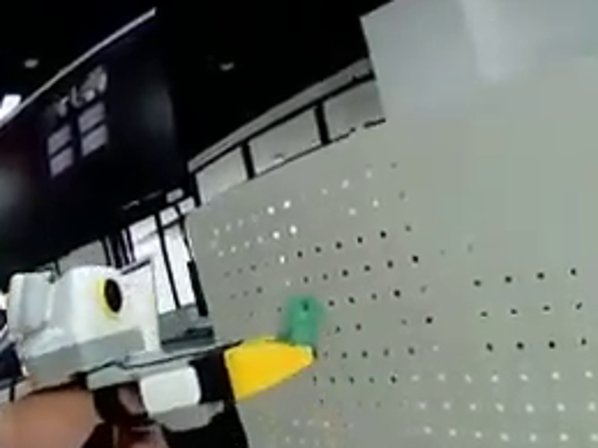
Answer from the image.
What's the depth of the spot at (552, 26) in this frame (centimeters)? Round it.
243 centimetres.
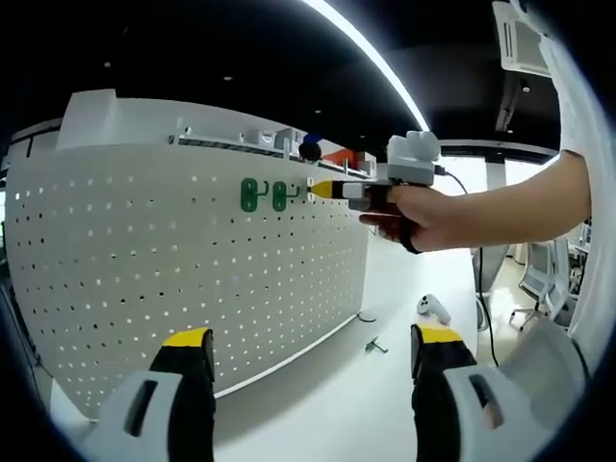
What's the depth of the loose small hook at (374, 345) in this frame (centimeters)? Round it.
40 centimetres.
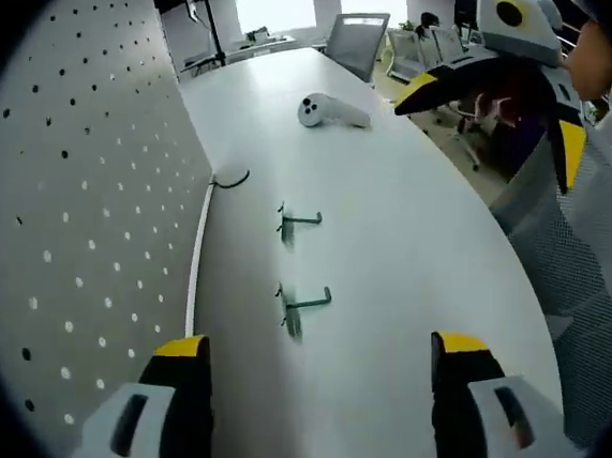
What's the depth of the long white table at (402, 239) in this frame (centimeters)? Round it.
21 centimetres.
